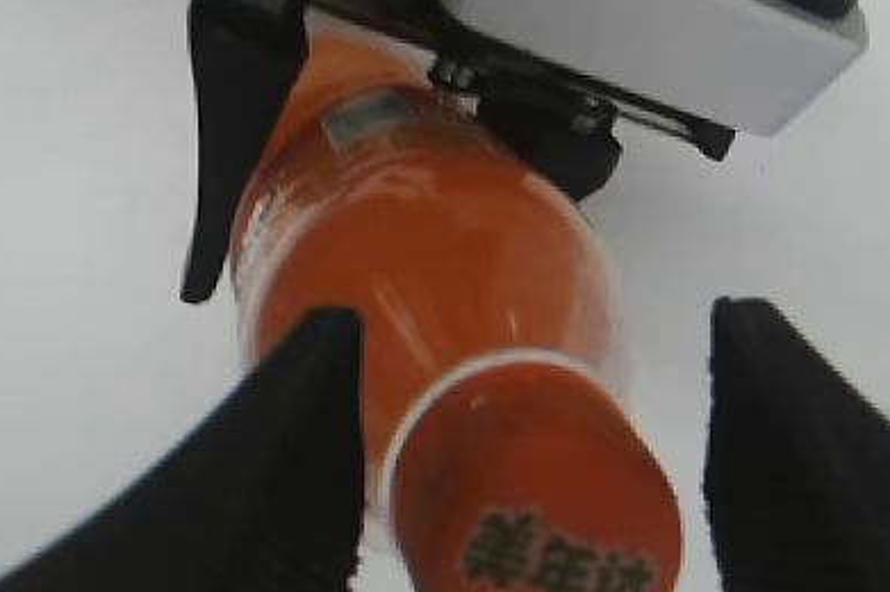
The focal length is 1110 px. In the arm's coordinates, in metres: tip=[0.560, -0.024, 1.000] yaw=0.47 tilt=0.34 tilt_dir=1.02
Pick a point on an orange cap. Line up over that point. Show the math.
Orange cap: at (540, 549)
Spot straight below the gripper: (545, 390)
Error right in the image ≈ -0.006 m
Error up in the image ≈ -0.006 m
Image right, in the arm's axes = (cos(yaw), sin(yaw)) = (cos(0.47), sin(0.47)) = (0.892, 0.453)
Image up, in the arm's axes = (-sin(yaw), cos(yaw)) = (-0.453, 0.892)
Move = error right · image right + error up · image up = -0.006 · (0.892, 0.453) + (-0.006) · (-0.453, 0.892) = (-0.003, -0.008) m
New position = tip + move = (0.560, -0.024) + (-0.003, -0.008) = (0.557, -0.032) m
Distance to move = √((-0.003)² + (-0.008)²) = 0.009 m
Lined up before the move (within 0.02 m)? 0.009 < 0.02, so yes
